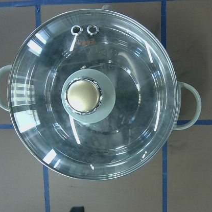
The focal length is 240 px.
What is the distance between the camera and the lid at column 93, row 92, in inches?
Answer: The camera is 10.7 in from the lid at column 93, row 92.
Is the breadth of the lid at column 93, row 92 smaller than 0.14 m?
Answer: no
